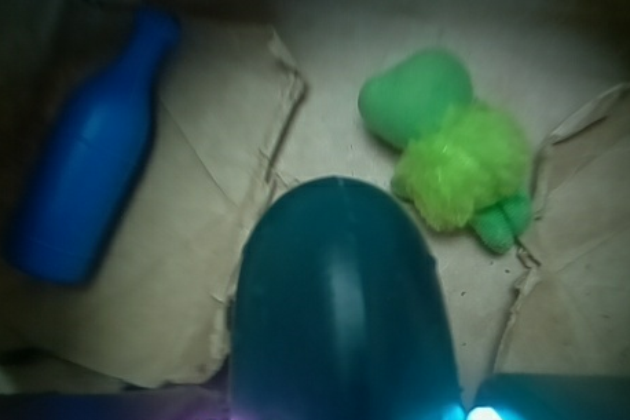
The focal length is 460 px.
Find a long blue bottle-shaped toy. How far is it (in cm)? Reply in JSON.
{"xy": [90, 156], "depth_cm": 15.8}
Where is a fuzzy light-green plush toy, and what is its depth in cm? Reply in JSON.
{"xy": [460, 156], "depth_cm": 14.1}
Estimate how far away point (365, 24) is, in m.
0.171
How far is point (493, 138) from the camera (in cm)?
14.0
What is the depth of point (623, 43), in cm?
15.5
